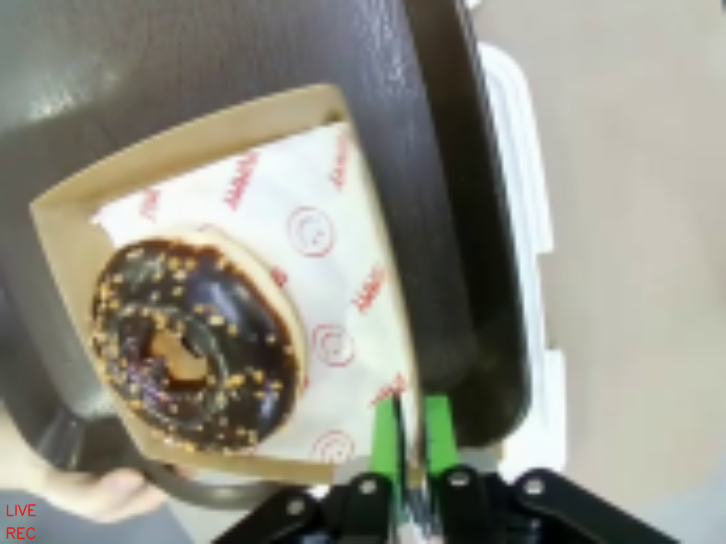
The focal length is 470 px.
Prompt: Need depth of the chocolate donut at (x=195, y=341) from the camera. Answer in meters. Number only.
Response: 0.155

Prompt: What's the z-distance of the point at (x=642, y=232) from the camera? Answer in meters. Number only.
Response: 0.392

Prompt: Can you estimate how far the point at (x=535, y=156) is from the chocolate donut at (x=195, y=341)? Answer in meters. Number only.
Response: 0.303

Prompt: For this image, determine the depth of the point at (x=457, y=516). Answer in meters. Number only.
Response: 0.085

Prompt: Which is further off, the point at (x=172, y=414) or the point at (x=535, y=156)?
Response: point at (x=535, y=156)

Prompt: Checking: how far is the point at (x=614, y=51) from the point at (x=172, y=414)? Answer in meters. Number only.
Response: 0.421

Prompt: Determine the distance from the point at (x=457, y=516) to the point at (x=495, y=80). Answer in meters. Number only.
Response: 0.336

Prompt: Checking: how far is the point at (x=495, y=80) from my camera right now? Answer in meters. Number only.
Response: 0.342

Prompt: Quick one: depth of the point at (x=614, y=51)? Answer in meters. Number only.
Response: 0.340

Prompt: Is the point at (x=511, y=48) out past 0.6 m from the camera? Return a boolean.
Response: False

